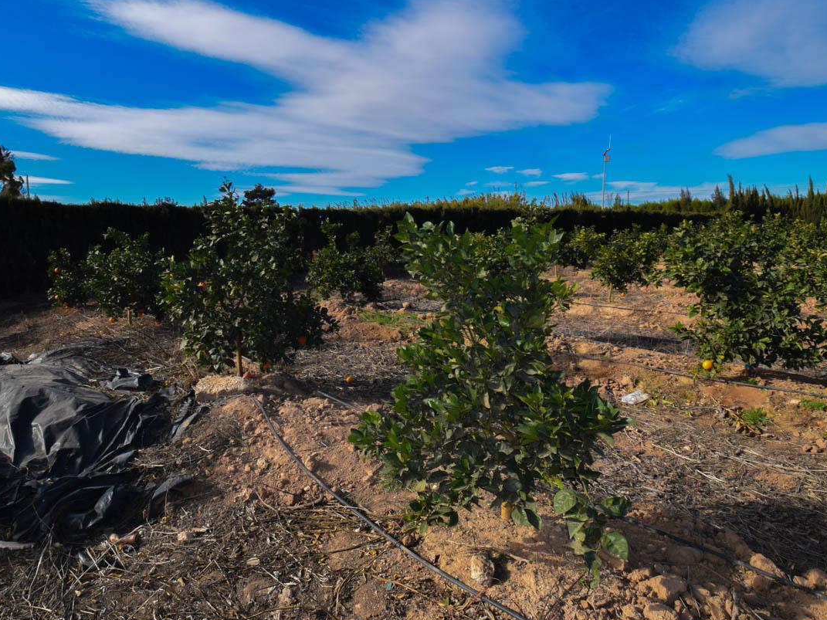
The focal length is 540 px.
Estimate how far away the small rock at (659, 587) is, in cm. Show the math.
Edges: (642, 581), (682, 594)
Actual size ≈ 17.5 cm
Size in pixels = √((682 − 642)² + (594 − 581)²) = 42 px
Depth = focal length × actual size ÷ size in pixels = 540 × 17.5 ÷ 42 = 225.0 cm
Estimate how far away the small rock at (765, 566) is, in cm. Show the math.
Edges: (751, 555), (781, 574)
Actual size ≈ 15.9 cm
Size in pixels = √((781 − 751)² + (574 − 555)²) = 36 px
Depth = focal length × actual size ÷ size in pixels = 540 × 15.9 ÷ 36 = 238.5 cm
